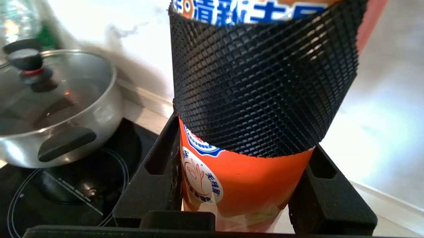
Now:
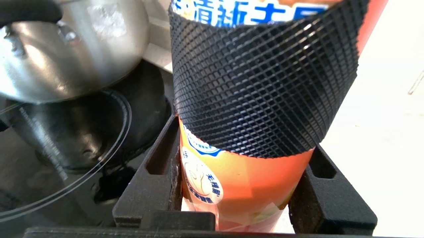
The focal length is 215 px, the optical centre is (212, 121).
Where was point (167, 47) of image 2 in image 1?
[138, 102]
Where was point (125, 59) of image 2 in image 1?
[116, 127]
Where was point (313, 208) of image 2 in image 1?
on the gripper
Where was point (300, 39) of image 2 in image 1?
on the gripper
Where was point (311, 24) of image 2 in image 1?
on the gripper
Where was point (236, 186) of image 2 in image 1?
moved
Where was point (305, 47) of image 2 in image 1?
on the gripper
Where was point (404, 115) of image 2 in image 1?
hidden
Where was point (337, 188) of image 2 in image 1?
on the gripper
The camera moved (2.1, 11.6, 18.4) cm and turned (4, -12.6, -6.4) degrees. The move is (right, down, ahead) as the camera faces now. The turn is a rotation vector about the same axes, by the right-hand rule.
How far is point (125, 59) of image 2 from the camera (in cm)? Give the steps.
Match in image 1: (116, 127)
Lens distortion: small
With the camera's turn undone = (116, 127) rotated by (-4, 12.6, 6.4) degrees = (167, 134)
Shift in y = 134 - 59 = 75 px
Pixels from centre = 134 - 121 = 13 px
Depth = (focal length * move down - pixels from centre * move ahead) / shift = (215 * 11.6 - 13 * 18.4) / 75 = (2494 - 239.2) / 75 = 2254.8 / 75 = 30.1 cm
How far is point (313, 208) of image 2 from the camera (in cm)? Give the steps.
Match in image 1: it moves with the camera, so can't triangulate
Depth ~ 6.6 cm
